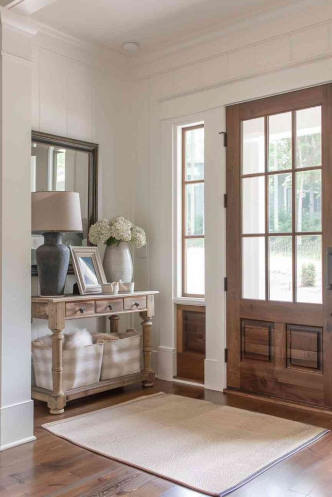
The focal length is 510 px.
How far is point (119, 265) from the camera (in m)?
4.121
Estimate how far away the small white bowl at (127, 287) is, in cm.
403.5
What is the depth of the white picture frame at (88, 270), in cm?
394.5
